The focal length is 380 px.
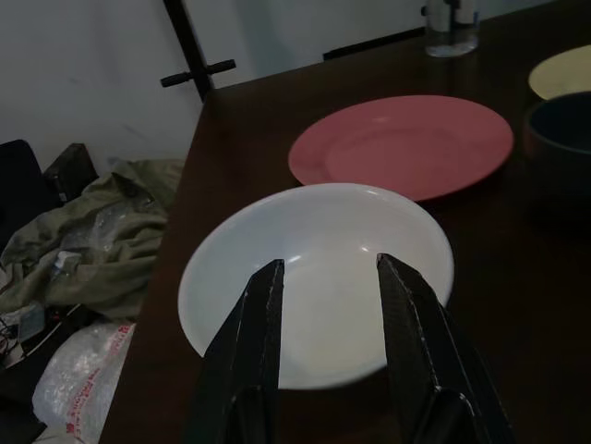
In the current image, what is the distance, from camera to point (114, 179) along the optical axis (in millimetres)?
993

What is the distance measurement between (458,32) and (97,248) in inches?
33.99

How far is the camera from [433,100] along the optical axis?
43.3 cm

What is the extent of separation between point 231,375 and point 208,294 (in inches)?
7.03

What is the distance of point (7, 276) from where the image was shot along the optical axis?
92.9 cm

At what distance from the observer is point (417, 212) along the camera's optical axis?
0.237m

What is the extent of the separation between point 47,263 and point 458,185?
2.937 ft

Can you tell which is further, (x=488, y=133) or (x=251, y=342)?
(x=488, y=133)

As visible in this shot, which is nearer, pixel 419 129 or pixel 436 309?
pixel 436 309

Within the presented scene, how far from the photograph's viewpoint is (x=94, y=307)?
0.894 m

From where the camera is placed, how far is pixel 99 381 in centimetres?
79.0

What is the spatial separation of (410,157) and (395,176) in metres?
0.035

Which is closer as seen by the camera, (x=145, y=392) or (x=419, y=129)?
(x=145, y=392)

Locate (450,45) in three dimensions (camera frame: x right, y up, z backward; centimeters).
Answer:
(22.6, 26.6, -56.4)

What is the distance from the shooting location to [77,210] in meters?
1.002

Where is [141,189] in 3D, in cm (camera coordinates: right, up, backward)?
(-41.0, 8.7, -97.4)

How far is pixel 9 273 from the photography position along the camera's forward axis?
93.0 cm

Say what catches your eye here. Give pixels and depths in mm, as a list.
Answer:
- bowl [314, 268]: 266 mm
